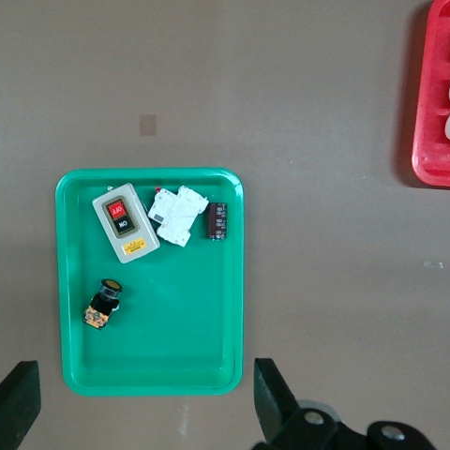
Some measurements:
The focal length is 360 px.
<question>Depth estimate for the green tray, please.</question>
<answer>55.5 cm.</answer>
<question>i wonder if the green tray is wider than 50 cm</question>
<answer>No.</answer>
